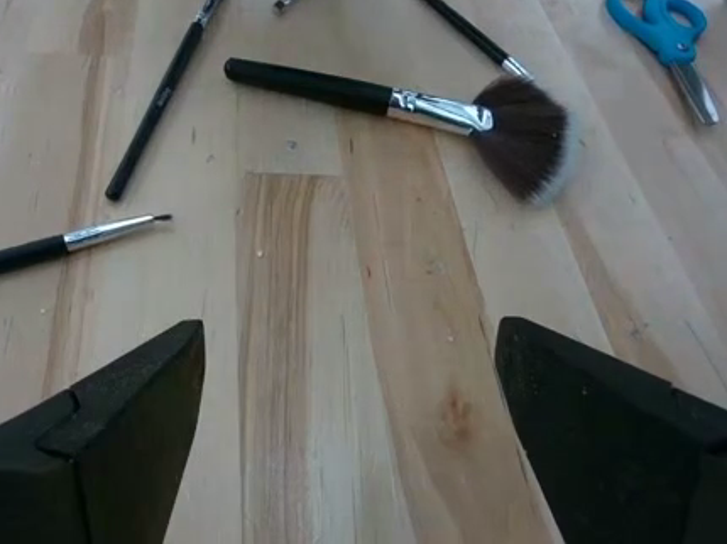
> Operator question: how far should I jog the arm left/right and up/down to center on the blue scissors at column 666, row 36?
18.6 centimeters right, 6.2 centimeters up
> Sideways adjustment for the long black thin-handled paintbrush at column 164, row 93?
6.6 centimeters left
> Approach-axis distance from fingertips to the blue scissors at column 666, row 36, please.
21.7 centimeters
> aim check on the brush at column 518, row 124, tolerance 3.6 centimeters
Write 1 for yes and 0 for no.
0
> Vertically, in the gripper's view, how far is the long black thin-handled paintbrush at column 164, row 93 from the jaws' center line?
3.8 centimeters up
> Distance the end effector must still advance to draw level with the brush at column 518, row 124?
13.1 centimeters
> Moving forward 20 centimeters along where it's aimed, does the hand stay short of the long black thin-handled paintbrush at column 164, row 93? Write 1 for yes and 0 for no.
0
